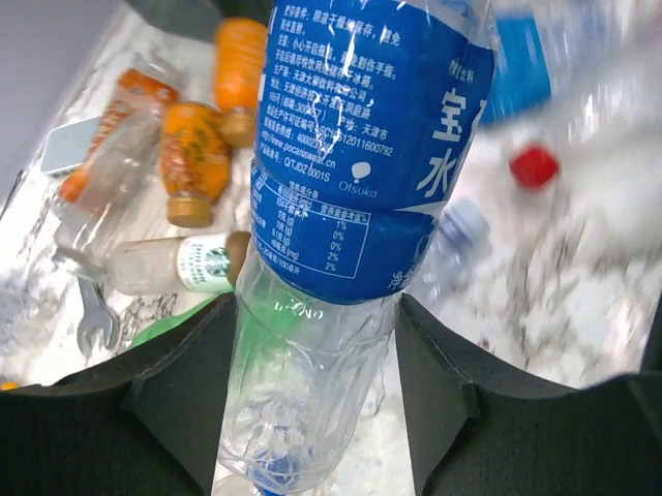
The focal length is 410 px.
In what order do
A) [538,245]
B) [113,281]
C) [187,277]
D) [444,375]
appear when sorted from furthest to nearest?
1. [113,281]
2. [187,277]
3. [538,245]
4. [444,375]

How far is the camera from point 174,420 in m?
0.09

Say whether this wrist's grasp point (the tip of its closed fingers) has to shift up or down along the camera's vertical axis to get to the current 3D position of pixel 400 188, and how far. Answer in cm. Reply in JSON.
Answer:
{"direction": "up", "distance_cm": 3.5}

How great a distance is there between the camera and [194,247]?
34.2 centimetres

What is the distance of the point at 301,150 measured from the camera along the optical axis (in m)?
0.10

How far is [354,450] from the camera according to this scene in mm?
300

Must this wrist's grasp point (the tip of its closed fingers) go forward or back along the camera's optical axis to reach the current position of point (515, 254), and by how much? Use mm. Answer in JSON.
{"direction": "forward", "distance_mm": 162}

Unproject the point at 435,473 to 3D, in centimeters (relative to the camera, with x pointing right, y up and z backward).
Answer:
(2.2, -4.7, -8.6)

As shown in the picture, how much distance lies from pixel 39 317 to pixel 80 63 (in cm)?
38.3

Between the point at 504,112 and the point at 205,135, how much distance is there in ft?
0.90

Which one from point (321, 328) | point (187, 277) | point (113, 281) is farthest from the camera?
point (113, 281)

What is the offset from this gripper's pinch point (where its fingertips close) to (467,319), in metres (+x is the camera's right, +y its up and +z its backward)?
(0.107, -0.032, -0.158)

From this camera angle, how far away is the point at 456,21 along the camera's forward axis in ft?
0.29

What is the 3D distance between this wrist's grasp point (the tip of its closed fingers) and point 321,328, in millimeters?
22

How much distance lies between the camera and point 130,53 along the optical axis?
559mm

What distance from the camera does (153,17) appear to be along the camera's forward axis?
0.50m

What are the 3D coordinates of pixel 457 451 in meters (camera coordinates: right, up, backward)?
(0.022, -0.035, -0.071)

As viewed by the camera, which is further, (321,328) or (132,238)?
(132,238)

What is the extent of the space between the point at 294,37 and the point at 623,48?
0.38m

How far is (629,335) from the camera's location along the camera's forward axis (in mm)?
271

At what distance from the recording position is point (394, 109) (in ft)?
0.29

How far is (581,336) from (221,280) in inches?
10.74

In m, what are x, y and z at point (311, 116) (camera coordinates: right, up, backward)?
(-0.005, 0.031, -0.092)

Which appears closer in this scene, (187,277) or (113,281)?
(187,277)

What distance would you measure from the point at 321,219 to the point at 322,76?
33 mm

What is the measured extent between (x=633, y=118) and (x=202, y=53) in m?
0.47

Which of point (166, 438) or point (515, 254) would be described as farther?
point (515, 254)
